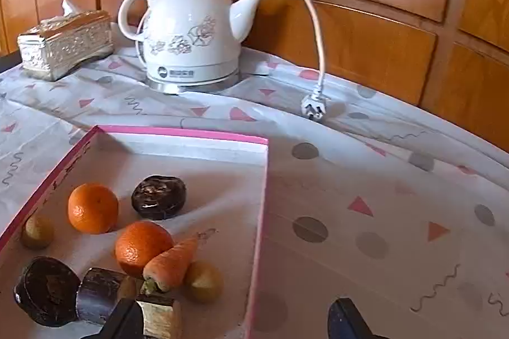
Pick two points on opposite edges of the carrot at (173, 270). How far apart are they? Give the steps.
Physical size ≈ 2.1 cm
Endpoints: (162, 252), (181, 283)
Size in pixels = sqrt((181 - 162)^2 + (283 - 252)^2) = 36 px
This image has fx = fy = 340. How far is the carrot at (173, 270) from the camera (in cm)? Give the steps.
Depth = focal length * physical size / size in pixels = 340 * 2.1 / 36 = 19.8 cm
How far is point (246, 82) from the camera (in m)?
0.501
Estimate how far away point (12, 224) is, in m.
0.225
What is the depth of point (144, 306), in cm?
18.0
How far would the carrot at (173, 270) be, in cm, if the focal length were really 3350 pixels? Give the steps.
Depth = focal length * physical size / size in pixels = 3350 * 2.1 / 36 = 195.4 cm
